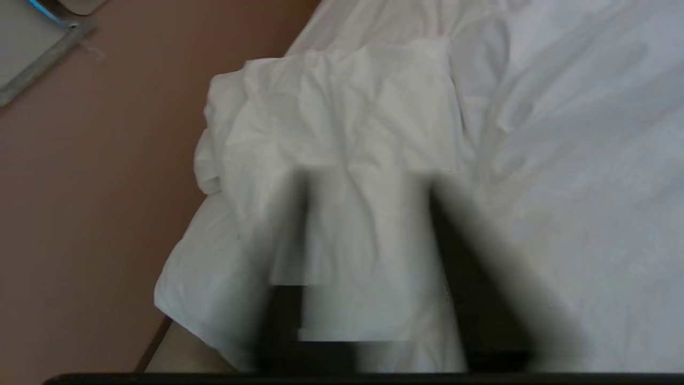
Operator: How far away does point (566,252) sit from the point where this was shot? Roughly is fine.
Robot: It's about 37 centimeters away.
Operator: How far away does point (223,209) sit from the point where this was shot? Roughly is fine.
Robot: It's about 94 centimeters away.
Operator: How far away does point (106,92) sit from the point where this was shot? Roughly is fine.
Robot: It's about 150 centimeters away.
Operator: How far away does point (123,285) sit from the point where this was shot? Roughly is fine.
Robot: It's about 155 centimeters away.
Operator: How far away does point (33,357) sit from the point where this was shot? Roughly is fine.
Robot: It's about 131 centimeters away.
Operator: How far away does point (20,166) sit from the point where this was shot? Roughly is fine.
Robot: It's about 128 centimeters away.
